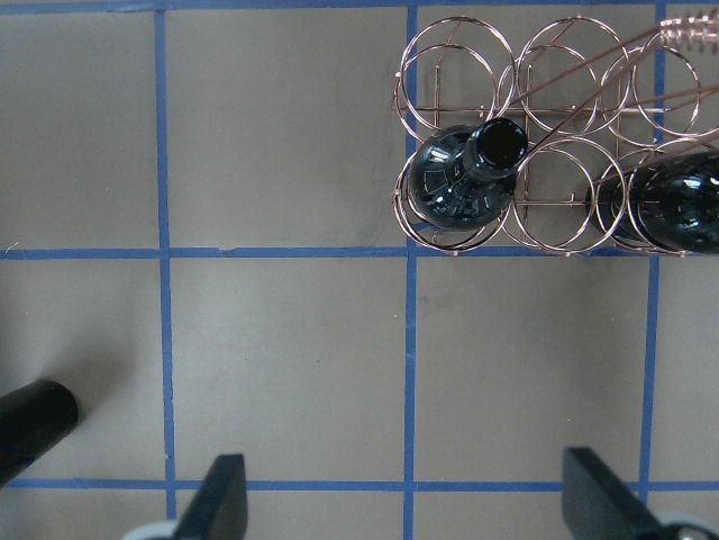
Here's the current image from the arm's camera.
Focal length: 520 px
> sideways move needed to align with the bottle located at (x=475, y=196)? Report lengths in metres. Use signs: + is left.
-0.059
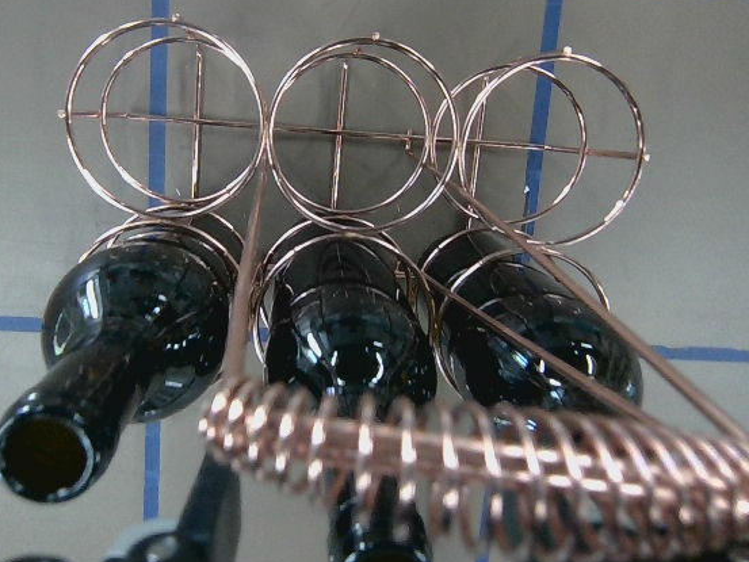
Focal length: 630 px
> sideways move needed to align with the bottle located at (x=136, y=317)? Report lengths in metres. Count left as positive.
+0.076
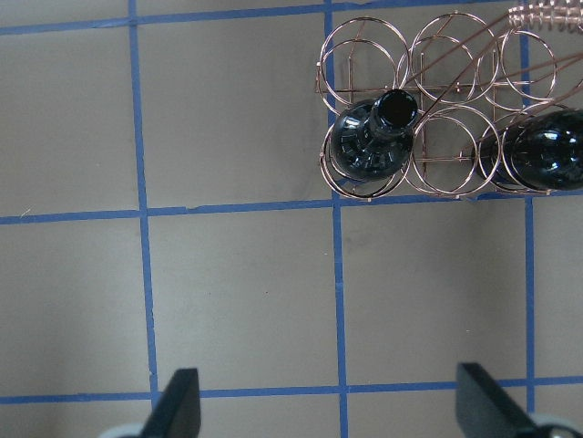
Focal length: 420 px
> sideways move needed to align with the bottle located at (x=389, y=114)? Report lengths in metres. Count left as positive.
-0.049
